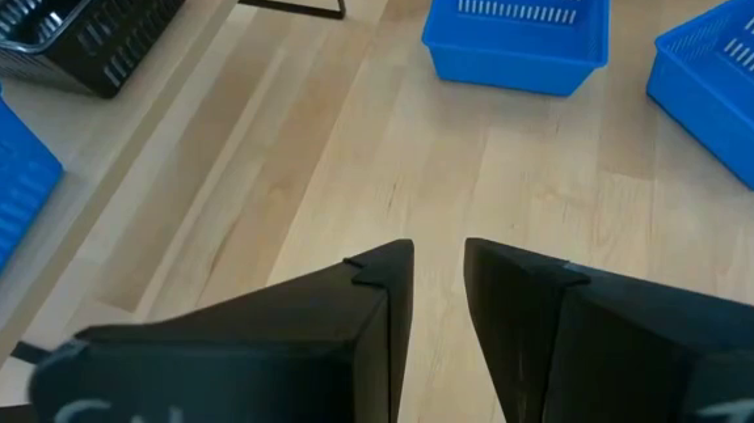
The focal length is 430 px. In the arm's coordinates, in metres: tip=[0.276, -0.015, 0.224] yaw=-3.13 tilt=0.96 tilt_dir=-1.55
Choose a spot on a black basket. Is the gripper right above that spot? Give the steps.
Black basket: at (76, 8)
Spot straight below the gripper: (417, 404)
Offset right in the image ≈ -0.164 m
Offset up in the image ≈ 0.139 m
Image right, in the arm's axes = (cos(yaw), sin(yaw)) = (cos(-3.13), sin(-3.13)) = (-1.000, -0.012)
Image up, in the arm's axes = (-sin(yaw), cos(yaw)) = (0.012, -1.000)
Move = offset right * image right + offset up * image up = -0.164 * (-1.000, -0.012) + 0.139 * (0.012, -1.000) = (0.166, -0.137) m
Goal = tip + move = (0.276, -0.015) + (0.166, -0.137) = (0.442, -0.152) m
Distance to move = sqrt(0.166^2 + (-0.137)^2) = 0.215 m
Lined up (within 0.02 m)? 0.215 >= 0.02, so no
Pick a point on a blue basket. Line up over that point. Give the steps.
Blue basket: at (729, 84)
Spot straight below the gripper: (417, 404)
Offset right in the image ≈ 0.288 m
Offset up in the image ≈ 0.253 m
Image right, in the arm's axes = (cos(yaw), sin(yaw)) = (cos(-3.13), sin(-3.13)) = (-1.000, -0.012)
Image up, in the arm's axes = (-sin(yaw), cos(yaw)) = (0.012, -1.000)
Move = offset right * image right + offset up * image up = 0.288 * (-1.000, -0.012) + 0.253 * (0.012, -1.000) = (-0.285, -0.256) m
Goal = tip + move = (0.276, -0.015) + (-0.285, -0.256) = (-0.009, -0.271) m
Distance to move = sqrt((-0.285)^2 + (-0.256)^2) = 0.383 m
Lined up to begin with (within 0.02 m)? 0.383 >= 0.02, so no
